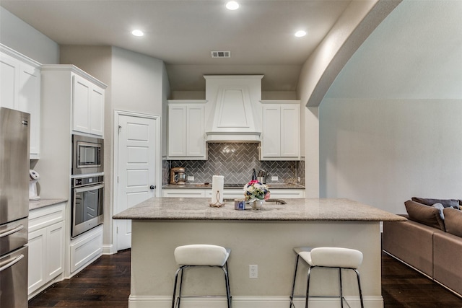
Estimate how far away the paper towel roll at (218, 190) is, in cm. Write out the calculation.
Edges: (218, 175), (216, 206)
Real size ≈ 31.5 cm
Apparent size = √((218 − 216)² + (206 − 175)²) = 31 px
Focal length ≈ 270 px
Depth = focal length × real size / apparent size = 270 × 31.5 / 31 = 274.4 cm
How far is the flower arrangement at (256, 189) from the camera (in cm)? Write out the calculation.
Edges: (243, 191), (269, 191)
Real size ≈ 25.0 cm
Apparent size = 269 − 243 = 26 px
Depth = focal length × real size / apparent size = 270 × 25.0 / 26 = 259.6 cm
